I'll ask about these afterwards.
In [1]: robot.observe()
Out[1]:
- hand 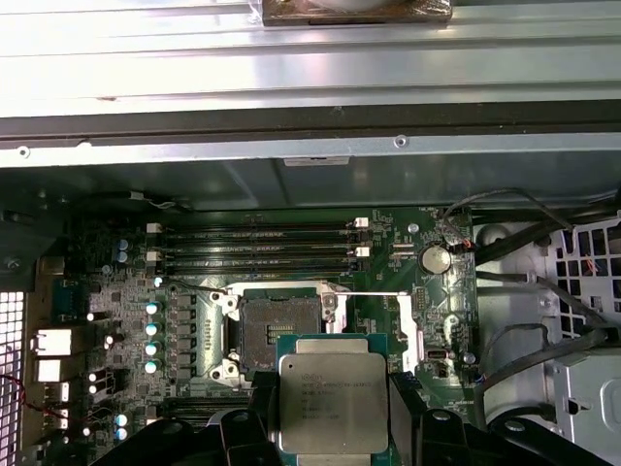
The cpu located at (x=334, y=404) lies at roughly 0.149 m from the camera.
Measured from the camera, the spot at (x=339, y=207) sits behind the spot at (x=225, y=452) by 0.190 m.
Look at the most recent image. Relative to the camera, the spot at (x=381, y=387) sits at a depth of 0.149 m.
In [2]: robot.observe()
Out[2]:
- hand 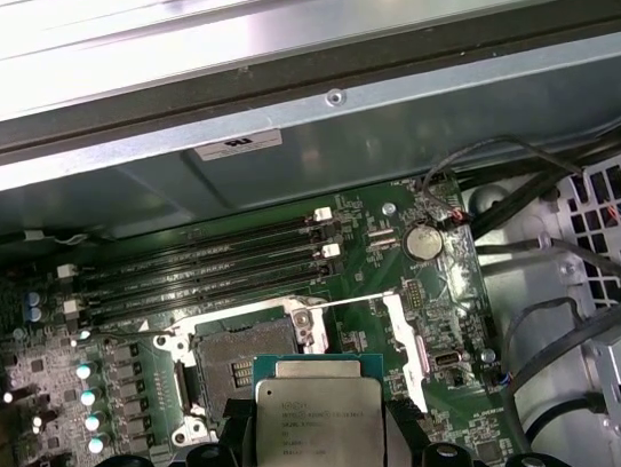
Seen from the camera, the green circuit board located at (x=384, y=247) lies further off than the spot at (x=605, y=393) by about 0.079 m.
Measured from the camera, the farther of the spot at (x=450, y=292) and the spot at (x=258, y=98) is the spot at (x=450, y=292).
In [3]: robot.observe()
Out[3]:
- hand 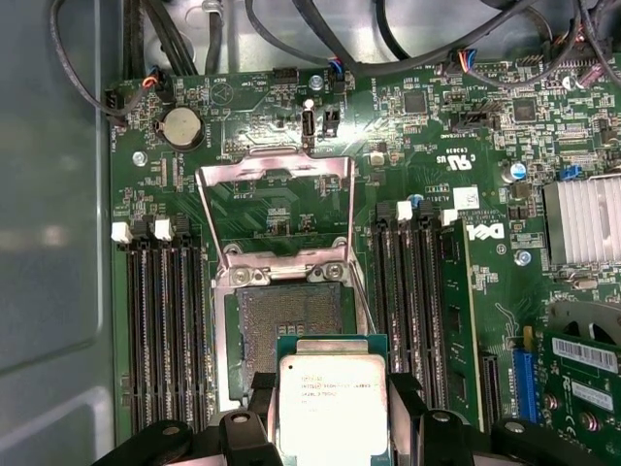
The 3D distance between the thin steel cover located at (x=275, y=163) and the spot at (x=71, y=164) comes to 0.093 m.
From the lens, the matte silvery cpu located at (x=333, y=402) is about 0.144 m away.
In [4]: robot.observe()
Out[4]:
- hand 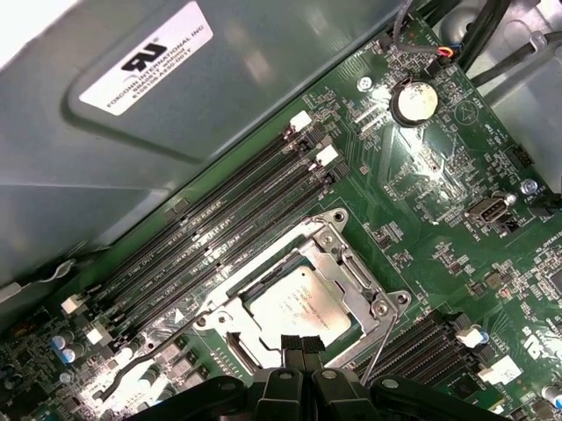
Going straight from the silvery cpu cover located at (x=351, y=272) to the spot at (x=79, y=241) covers 0.134 m.
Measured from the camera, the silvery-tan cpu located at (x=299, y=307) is 0.180 m away.
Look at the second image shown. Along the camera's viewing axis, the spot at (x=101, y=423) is 0.248 m out.
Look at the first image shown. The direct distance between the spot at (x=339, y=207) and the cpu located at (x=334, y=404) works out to 0.161 m.
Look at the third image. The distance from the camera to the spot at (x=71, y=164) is 0.171 m.
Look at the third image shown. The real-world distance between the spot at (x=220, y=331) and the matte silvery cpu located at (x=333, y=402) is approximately 0.072 m.
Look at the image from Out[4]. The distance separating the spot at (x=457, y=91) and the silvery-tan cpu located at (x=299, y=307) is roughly 0.138 m.
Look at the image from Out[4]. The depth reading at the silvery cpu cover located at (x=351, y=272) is 0.179 m.
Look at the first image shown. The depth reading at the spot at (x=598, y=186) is 0.225 m.
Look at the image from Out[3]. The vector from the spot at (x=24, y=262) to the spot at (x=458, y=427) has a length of 0.155 m.
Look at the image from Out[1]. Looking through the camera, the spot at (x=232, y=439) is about 0.097 m away.
